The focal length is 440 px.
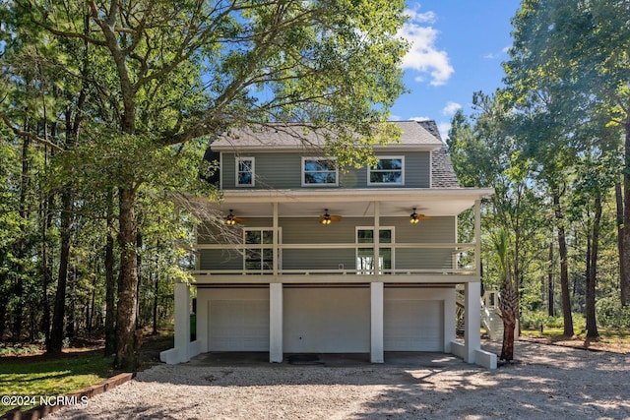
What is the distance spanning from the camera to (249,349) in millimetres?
14578

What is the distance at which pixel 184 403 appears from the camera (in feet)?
24.2

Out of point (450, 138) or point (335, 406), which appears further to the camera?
point (450, 138)

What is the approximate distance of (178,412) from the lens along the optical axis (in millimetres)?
6871

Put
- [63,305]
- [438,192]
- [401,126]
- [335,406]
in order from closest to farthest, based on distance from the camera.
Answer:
1. [335,406]
2. [438,192]
3. [63,305]
4. [401,126]

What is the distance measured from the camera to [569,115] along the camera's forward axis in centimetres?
1400

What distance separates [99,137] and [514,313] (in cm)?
1049

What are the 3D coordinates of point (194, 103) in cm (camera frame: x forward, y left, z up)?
(1112, 304, 268)

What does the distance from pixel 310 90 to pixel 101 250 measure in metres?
12.4

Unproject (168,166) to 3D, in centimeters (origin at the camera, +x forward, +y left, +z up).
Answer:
(843, 280, 83)

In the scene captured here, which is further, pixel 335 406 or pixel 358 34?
pixel 358 34

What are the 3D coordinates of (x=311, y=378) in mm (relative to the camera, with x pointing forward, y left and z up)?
(9750, 76, -3724)

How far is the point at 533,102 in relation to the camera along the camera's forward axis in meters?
18.1

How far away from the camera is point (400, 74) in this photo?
10.5 meters

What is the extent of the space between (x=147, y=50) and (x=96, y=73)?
1.34 meters

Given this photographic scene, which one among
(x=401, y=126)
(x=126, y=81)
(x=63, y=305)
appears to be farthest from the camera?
(x=401, y=126)

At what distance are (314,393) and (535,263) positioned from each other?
64.2ft

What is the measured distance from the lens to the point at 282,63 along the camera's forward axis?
10.9 metres

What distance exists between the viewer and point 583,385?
29.8 ft

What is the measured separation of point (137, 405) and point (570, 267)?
105 ft

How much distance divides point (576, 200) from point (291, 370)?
10140mm

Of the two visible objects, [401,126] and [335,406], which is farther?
[401,126]

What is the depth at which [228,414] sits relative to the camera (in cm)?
683
